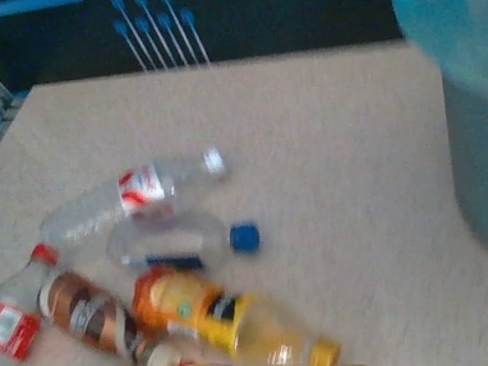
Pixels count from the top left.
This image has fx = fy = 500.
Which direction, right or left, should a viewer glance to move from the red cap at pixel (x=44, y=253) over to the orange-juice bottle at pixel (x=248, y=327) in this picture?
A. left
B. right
B.
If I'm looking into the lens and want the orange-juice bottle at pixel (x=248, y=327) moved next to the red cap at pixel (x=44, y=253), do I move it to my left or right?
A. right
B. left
A.
